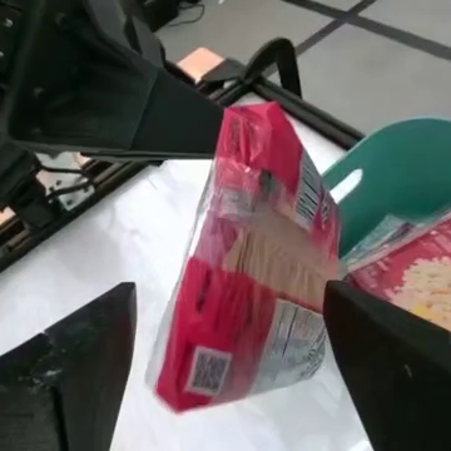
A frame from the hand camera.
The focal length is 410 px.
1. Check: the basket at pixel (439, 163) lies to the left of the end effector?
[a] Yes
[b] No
b
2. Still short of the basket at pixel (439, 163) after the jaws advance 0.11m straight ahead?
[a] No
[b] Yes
b
